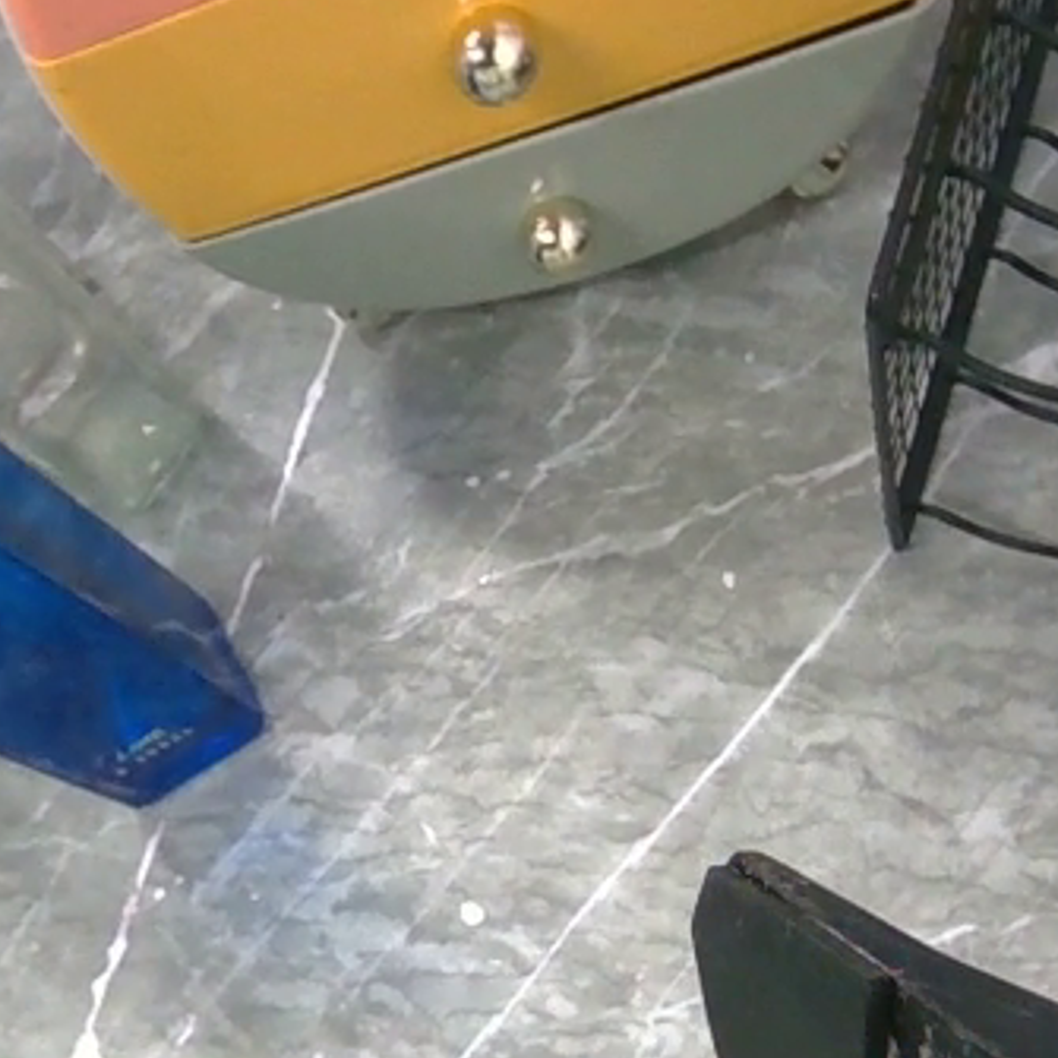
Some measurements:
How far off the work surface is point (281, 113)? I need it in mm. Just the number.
134
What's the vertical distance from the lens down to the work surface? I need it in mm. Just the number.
418
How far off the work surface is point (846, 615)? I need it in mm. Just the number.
0
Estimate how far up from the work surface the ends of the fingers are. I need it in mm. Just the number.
281
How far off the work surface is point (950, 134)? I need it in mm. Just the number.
133
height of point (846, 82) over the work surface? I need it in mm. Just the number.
76
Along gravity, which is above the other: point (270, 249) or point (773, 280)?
point (270, 249)
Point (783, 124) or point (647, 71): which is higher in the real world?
point (647, 71)
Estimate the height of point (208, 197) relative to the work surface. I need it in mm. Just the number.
113
